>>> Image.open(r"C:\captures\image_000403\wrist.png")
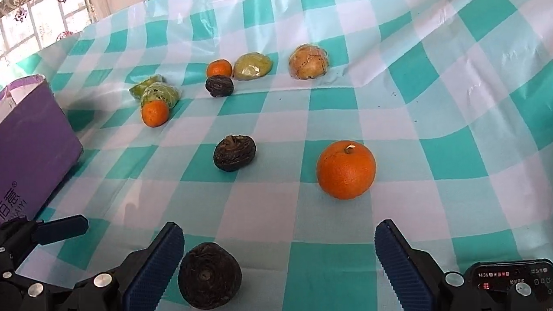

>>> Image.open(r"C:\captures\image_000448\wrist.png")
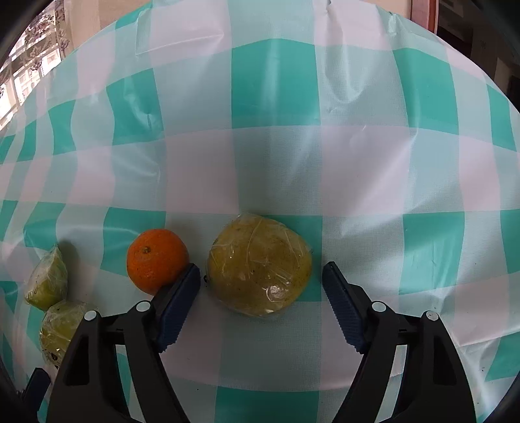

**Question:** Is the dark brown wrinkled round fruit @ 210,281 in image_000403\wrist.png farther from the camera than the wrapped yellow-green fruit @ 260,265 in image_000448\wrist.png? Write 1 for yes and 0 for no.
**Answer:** 1

